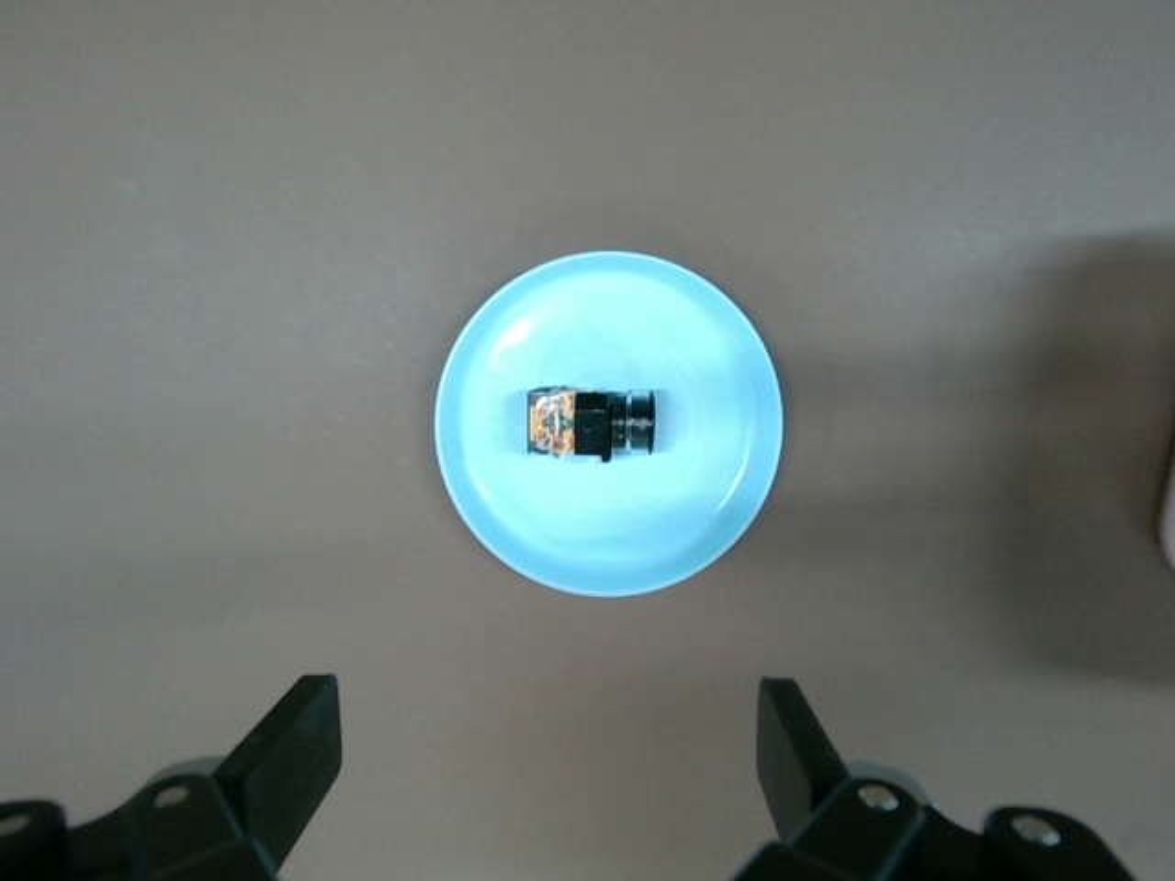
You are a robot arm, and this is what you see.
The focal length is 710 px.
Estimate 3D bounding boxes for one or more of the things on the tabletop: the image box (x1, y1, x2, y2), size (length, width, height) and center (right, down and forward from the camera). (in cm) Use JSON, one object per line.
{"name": "blue plate", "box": [435, 251, 784, 597], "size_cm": [18.3, 18.1, 1.6], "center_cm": [1.2, -0.7, 39.3]}

